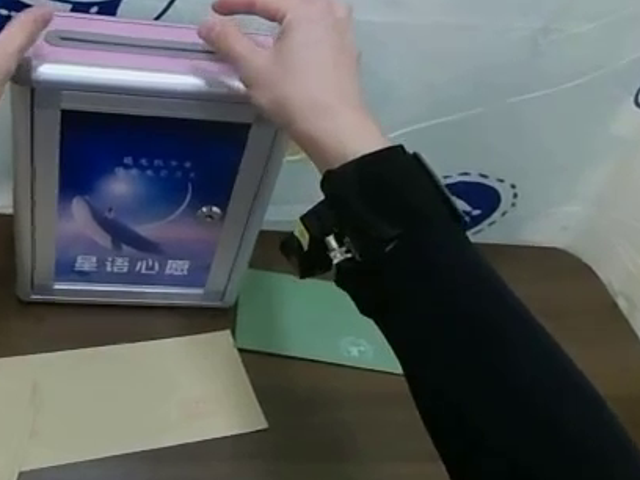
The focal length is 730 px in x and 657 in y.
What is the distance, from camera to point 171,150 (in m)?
0.528

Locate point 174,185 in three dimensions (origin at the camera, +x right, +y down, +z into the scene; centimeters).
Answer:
(-11.1, -4.7, 55.3)

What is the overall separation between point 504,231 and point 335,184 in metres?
0.505

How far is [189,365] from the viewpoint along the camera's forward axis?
2.064 feet

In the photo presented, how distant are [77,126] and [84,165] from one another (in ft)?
0.130

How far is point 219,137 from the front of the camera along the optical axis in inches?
20.86

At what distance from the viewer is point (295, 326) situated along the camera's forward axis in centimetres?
69.8

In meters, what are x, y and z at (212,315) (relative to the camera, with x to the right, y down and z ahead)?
(-0.100, 0.078, 0.679)

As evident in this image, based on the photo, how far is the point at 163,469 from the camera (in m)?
0.563

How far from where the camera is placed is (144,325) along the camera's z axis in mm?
653

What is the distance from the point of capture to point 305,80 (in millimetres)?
415

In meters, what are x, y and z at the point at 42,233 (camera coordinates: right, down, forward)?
(-0.222, -0.006, 0.563)

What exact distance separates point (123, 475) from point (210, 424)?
0.082 metres

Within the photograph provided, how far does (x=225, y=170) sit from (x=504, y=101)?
29.0cm

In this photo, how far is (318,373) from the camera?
0.659 m

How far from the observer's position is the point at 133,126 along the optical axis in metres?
0.504
